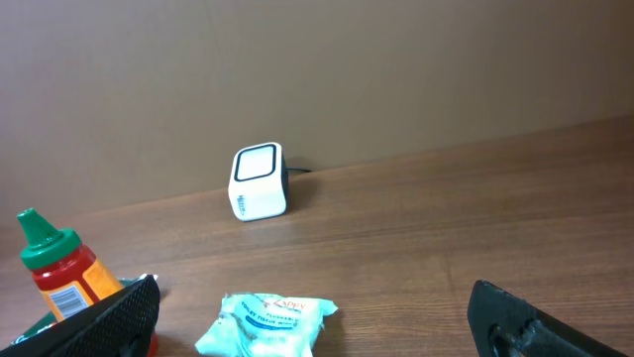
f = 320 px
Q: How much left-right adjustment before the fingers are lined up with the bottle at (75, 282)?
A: left 199 millimetres
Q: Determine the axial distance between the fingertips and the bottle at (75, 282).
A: 132 millimetres
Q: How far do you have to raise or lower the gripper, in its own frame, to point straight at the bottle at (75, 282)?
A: down 118 millimetres
